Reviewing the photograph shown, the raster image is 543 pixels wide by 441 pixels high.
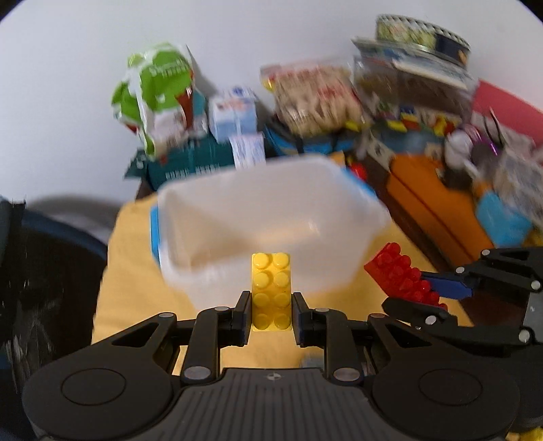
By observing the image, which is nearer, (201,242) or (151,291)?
(151,291)

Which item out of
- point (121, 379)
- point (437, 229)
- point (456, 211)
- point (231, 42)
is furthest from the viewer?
point (231, 42)

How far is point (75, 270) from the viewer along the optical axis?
1.840 feet

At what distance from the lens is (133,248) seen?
425 millimetres

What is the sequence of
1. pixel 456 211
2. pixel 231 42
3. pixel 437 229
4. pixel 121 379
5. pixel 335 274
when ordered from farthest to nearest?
pixel 231 42 > pixel 437 229 > pixel 456 211 > pixel 335 274 > pixel 121 379

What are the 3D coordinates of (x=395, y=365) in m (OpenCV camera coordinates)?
(0.036, 0.037, 0.062)

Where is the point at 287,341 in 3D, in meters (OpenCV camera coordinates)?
(0.019, 0.131, 0.315)

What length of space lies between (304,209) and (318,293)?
0.499ft

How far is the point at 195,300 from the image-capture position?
0.270 metres

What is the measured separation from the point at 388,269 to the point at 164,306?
1.009 ft

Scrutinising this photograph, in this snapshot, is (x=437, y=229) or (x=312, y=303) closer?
(x=312, y=303)

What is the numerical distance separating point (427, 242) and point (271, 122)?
1.493ft

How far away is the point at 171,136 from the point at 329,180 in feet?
1.165

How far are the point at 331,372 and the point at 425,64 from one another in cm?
59.8

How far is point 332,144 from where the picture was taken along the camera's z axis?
0.543m

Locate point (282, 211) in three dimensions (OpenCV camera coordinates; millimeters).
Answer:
(16, -50, 425)

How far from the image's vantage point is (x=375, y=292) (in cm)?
36.0

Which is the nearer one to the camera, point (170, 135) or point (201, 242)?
point (201, 242)

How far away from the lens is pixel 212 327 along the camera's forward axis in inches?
3.35

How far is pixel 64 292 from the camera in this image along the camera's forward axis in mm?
484

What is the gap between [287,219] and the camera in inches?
17.26

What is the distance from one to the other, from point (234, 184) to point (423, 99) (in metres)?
0.542

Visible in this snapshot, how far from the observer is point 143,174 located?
1.709 feet
